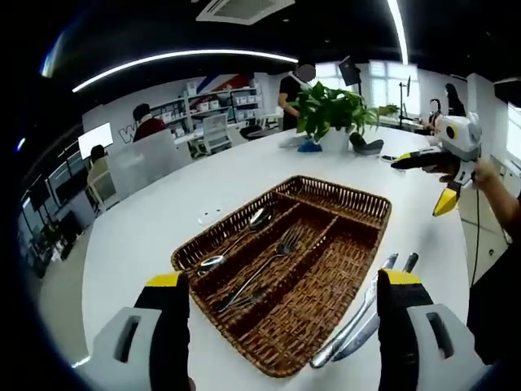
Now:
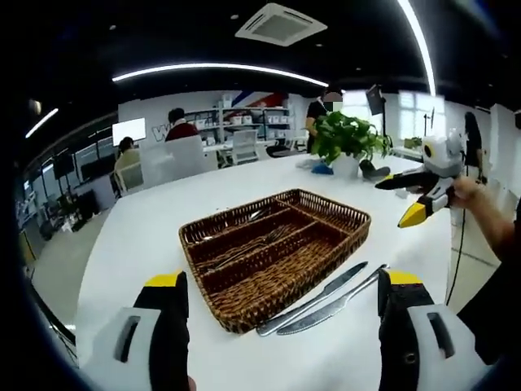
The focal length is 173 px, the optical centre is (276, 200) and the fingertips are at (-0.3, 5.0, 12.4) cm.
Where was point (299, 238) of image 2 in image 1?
[323, 240]
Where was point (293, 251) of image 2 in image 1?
[318, 257]
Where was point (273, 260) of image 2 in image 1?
[301, 274]
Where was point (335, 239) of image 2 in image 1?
[361, 234]
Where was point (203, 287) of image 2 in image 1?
[228, 336]
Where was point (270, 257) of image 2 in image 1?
[297, 272]
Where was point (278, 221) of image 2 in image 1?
[288, 220]
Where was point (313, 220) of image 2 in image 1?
[333, 215]
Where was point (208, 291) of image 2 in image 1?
[236, 336]
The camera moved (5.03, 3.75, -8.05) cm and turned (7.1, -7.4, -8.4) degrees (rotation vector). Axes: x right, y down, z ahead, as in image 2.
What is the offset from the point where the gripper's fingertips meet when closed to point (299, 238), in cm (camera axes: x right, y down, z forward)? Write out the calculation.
In image 1: (323, 240)
Lens distortion: small
With the camera's turn undone = (323, 240) rotated by (-7.1, 7.4, 8.4) degrees = (342, 275)
Disparity in x = 342 - 299 = 43 px
Pixels from centre = 342 - 276 = 66 px
Depth = (focal length * move right - pixels from centre * move ahead) / disparity = (173 * 5.03 - 66 * (-8.05)) / 43 = (870.19 - (-531.3)) / 43 = 1401.49 / 43 = 32.6 cm
Right of the camera ≈ 4.6 cm
Down from the camera ≈ 7.2 cm
Offset = (right, down, depth) - fingertips = (4.6, 7.2, 32.6) - (-0.3, 5.0, 12.4) = (4.9, 2.2, 20.2) cm
Between the fingers? no
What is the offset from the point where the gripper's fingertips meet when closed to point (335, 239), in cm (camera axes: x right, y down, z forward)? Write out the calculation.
In image 1: (361, 234)
Lens distortion: too large to triangulate
Depth by eye ≈ 31.8 cm
Right of the camera ≈ 11.7 cm
Down from the camera ≈ 7.5 cm
Offset = (right, down, depth) - fingertips = (11.7, 7.5, 31.8) - (-0.3, 5.0, 12.4) = (12.0, 2.5, 19.4) cm
Between the fingers? no
